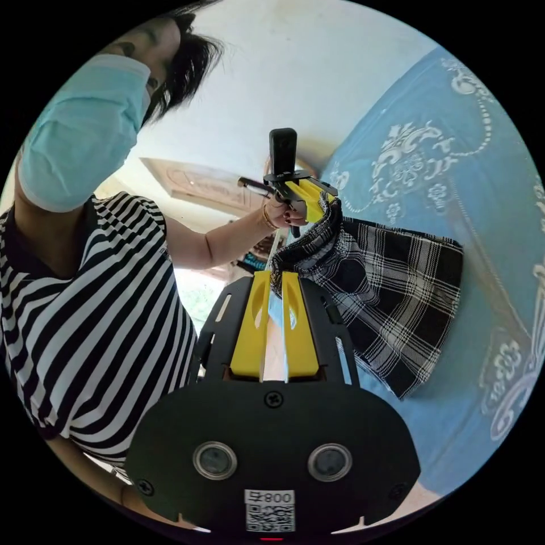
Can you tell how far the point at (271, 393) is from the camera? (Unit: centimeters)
Around 4.7cm.
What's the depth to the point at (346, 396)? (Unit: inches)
About 1.7in.
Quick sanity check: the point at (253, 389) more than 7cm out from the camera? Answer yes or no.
No
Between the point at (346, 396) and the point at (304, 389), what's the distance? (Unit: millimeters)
My estimate is 16mm.
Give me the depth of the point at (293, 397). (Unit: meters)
Around 0.045m.
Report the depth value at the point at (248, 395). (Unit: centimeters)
Estimated at 4.5cm.
